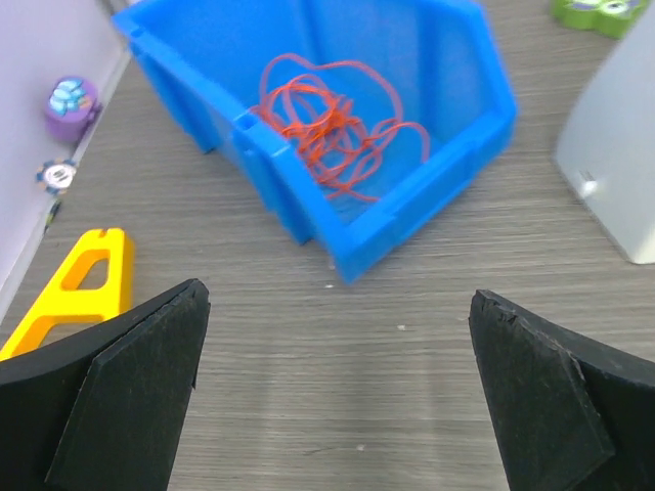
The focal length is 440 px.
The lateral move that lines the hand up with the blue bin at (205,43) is 10.8 centimetres left.
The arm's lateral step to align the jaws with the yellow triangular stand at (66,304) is 19.0 centimetres left.
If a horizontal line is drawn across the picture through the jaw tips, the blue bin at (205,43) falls above it.
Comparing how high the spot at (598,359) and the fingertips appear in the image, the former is lower.
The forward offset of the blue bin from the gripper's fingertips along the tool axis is 26.1 centimetres.
